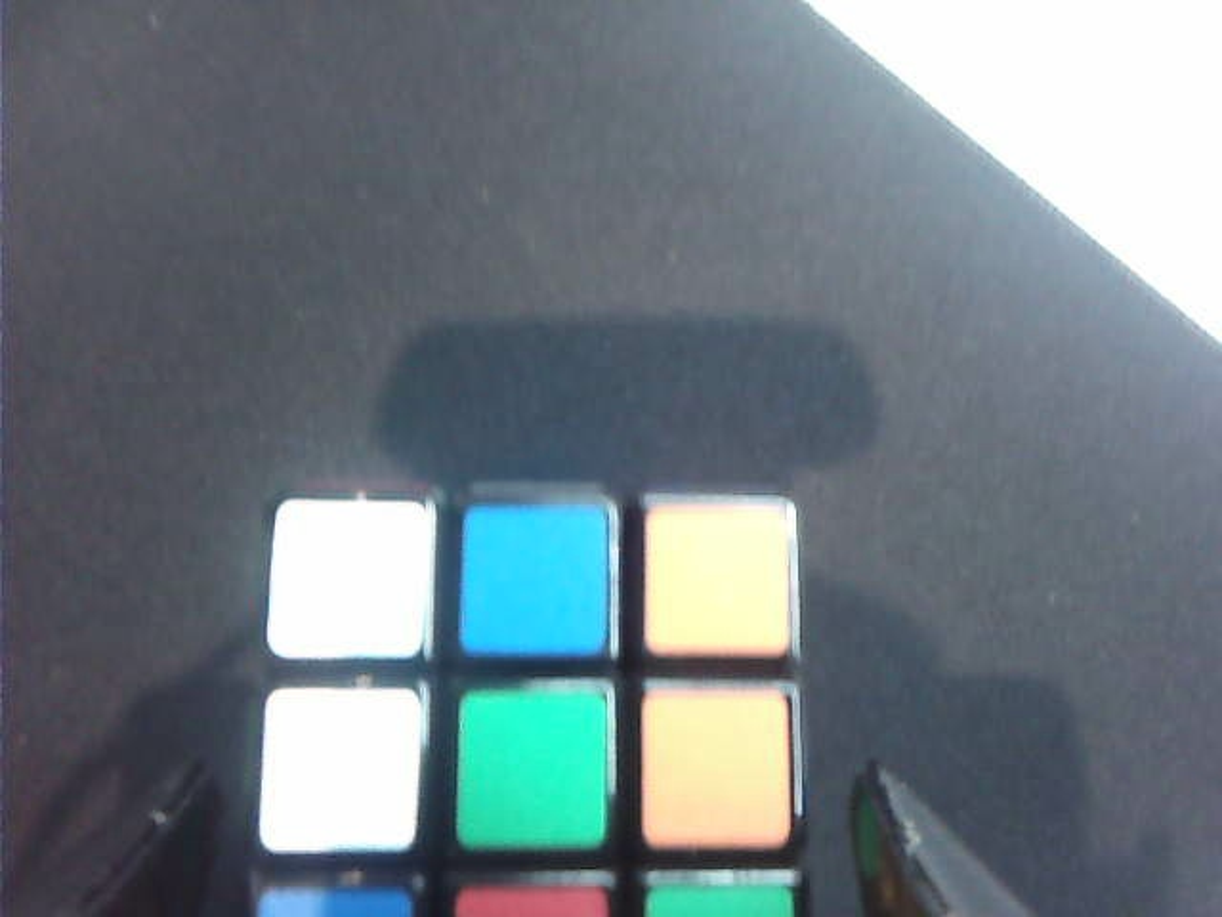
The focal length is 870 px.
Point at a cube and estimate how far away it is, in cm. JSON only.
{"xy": [535, 690], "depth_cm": 8.9}
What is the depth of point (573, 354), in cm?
15.1
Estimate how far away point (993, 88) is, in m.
0.161
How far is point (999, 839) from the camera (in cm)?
14.3
